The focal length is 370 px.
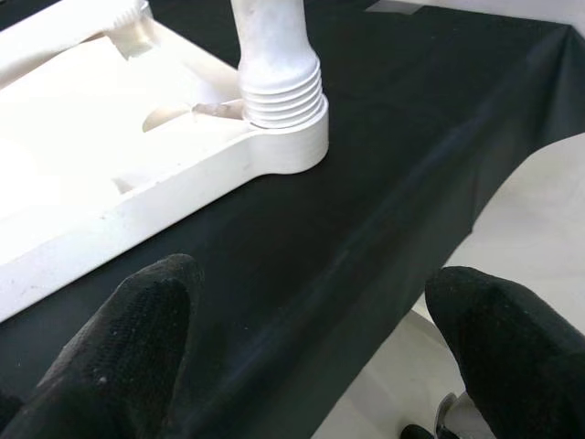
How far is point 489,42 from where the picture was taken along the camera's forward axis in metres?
0.360

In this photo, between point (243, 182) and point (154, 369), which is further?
point (243, 182)

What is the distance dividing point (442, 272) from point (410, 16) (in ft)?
1.370

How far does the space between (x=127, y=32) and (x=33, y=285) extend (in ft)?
0.855

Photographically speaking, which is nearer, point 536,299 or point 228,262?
point 536,299

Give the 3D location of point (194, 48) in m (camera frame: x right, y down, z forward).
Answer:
(-0.076, -0.129, 0.275)

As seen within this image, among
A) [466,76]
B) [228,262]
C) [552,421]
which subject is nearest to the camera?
[552,421]

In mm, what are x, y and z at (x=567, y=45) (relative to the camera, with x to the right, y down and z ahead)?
(261, -168, 347)

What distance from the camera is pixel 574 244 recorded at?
49.6cm

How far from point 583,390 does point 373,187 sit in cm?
19.8

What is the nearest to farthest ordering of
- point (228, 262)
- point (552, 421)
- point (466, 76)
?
1. point (552, 421)
2. point (228, 262)
3. point (466, 76)

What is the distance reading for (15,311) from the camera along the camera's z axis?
0.674 feet

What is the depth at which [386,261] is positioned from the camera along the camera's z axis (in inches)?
9.17

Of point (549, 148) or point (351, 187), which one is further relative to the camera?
point (549, 148)

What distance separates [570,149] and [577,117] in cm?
6.6

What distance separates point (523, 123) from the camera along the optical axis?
33.5 cm

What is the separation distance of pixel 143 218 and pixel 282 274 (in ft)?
0.297

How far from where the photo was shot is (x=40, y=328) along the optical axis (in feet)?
0.657

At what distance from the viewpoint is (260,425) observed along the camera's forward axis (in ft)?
0.620

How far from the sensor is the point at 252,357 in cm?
18.3

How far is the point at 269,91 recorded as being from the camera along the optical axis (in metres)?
0.223

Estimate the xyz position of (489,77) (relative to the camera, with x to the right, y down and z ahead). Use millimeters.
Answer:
(172, -126, 321)

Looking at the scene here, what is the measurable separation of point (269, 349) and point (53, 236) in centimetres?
12.8
